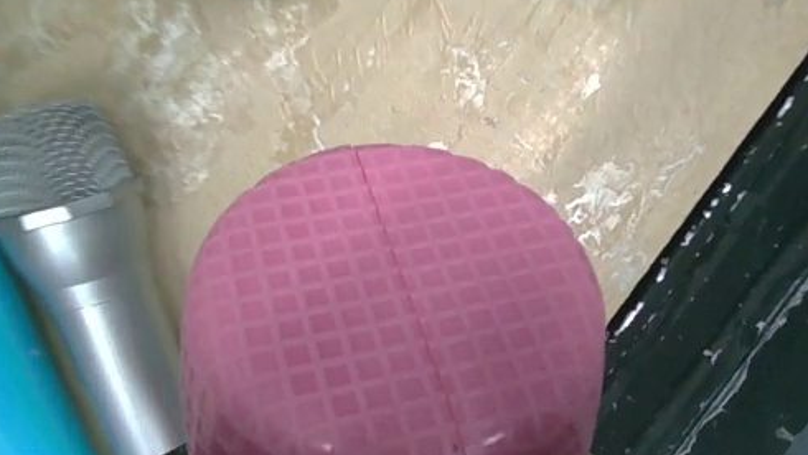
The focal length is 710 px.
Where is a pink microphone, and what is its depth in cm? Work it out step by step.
Pixel: (394, 312)
Endpoints: (187, 408), (597, 408)
Span in the image = 597 - 187 = 410 px
Physical span ~ 3.9 cm
Distance from the camera = focal length * physical span / span in the image = 710 * 3.9 / 410 = 6.8 cm
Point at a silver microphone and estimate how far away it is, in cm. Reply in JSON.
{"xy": [50, 168], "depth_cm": 21.2}
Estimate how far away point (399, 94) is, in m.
0.273
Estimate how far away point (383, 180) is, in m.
0.070
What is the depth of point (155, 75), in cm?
25.3
